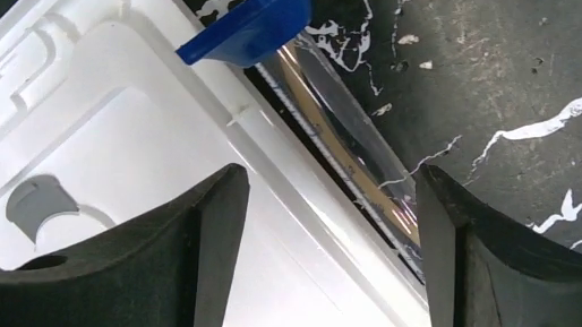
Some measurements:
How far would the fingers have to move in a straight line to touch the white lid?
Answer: 11.4 cm
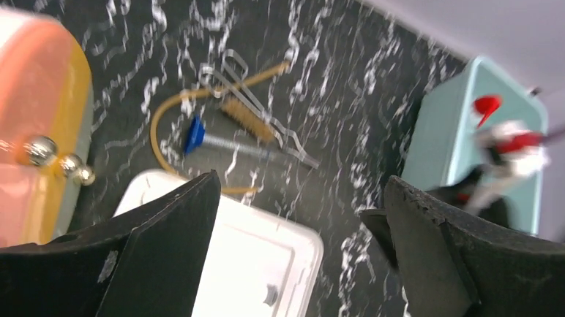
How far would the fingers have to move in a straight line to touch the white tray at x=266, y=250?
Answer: 35.4 cm
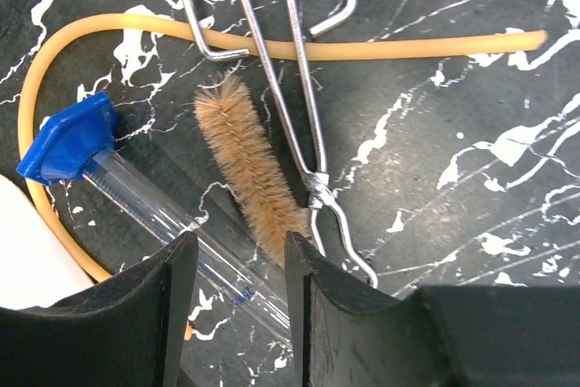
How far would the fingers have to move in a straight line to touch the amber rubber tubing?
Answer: 15.0 cm
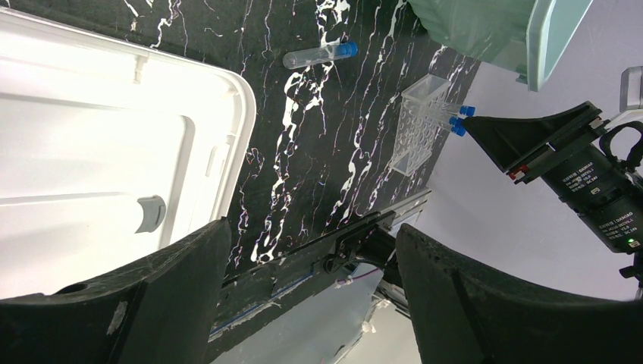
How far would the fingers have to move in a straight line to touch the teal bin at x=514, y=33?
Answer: 23.1 cm
